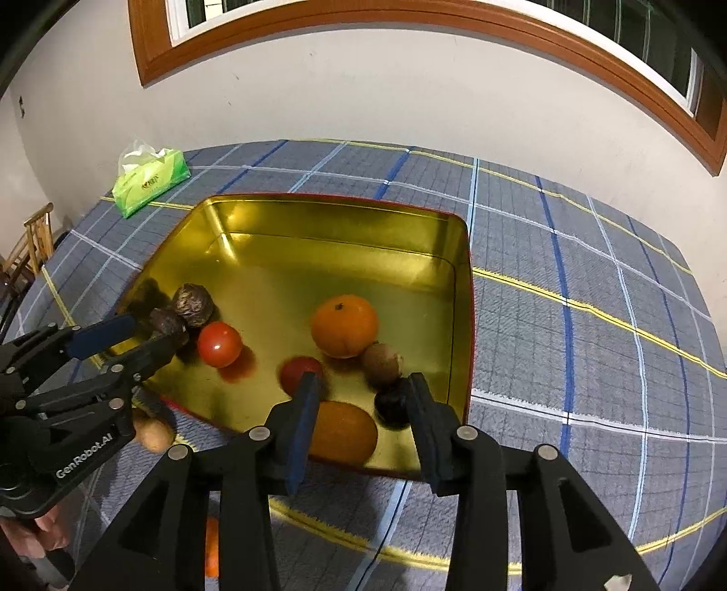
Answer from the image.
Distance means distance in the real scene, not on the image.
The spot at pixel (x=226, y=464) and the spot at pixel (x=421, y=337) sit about 15.1cm from each other.
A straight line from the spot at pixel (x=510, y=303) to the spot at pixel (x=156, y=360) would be 25.5cm long.
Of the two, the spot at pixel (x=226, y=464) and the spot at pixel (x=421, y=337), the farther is the spot at pixel (x=421, y=337).
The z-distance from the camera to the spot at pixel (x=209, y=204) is 22.3cm.
